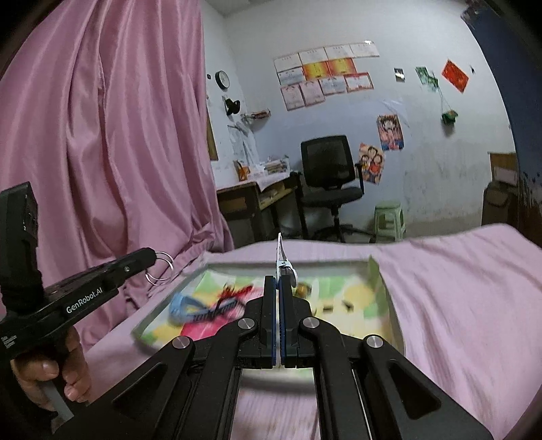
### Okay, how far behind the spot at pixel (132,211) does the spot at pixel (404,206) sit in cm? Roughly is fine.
125 centimeters.

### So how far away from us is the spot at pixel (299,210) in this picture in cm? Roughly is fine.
203 centimeters.

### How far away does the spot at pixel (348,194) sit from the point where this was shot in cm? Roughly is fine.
144 centimeters.

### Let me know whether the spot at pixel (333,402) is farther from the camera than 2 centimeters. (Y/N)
Y.

